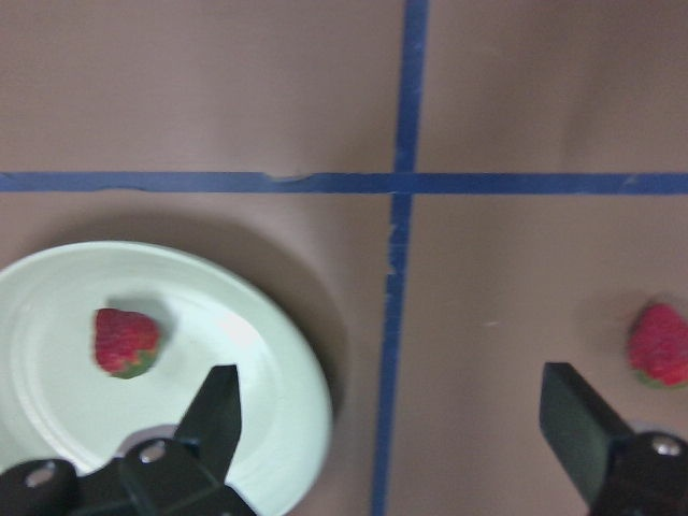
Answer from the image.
how much sideways and how much vertical for the gripper to target the plate at (62, 407)
Roughly is fine.
Answer: Left 18cm and down 7cm
Work out how far left or right the red strawberry at (127, 335) is from the claw. Roughly is fine.
Answer: Left 12cm
depth from camera for the plate at (62, 407)
Roughly is fine.
Answer: Approx. 28cm
